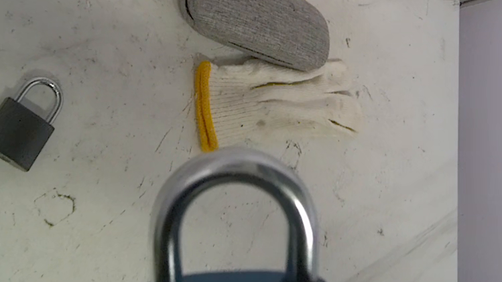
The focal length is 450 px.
**If the grey pouch rested centered on top of the dark grey padlock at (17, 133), would it hide the dark grey padlock from a camera looking straight down?**
Yes

**Is it correct to say that the white glove sits farther from the camera than the dark grey padlock?**
Yes

**Which would take more wrapping paper to cover completely, the grey pouch or the dark grey padlock?**
The grey pouch

**Which side of the dark grey padlock would I tap, left or right as seen in the image, to move it farther from the grey pouch?**
Right

**After rotating the image 180 degrees, would the dark grey padlock be shown higher than the grey pouch?**
Yes

**From the camera's view, is it untrue that the dark grey padlock is not to the right of the white glove?**
No

